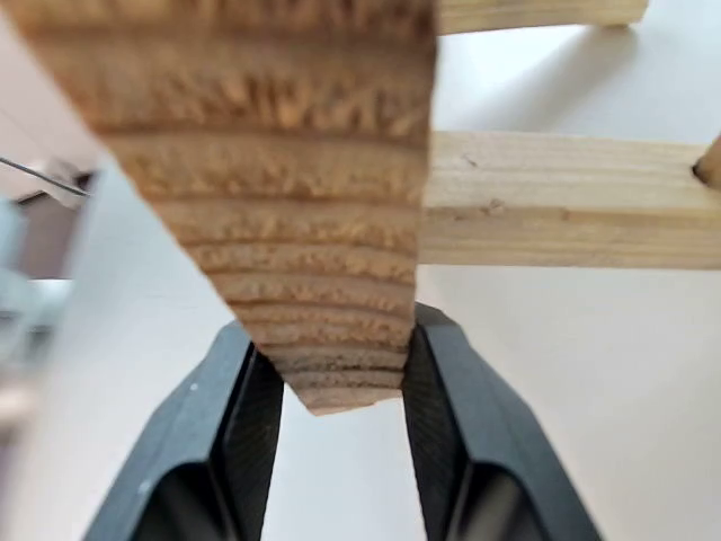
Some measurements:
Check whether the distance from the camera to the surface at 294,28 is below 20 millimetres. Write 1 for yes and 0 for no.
0
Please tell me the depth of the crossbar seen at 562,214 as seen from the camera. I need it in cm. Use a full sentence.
Looking through the camera, the crossbar seen at 562,214 is about 8.6 centimetres away.
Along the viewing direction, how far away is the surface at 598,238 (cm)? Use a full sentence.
From the lens, the surface at 598,238 is about 9.1 centimetres away.
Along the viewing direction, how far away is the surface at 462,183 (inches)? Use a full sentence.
The surface at 462,183 appears at a camera distance of 3.4 inches.
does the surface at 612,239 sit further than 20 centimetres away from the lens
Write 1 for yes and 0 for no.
0
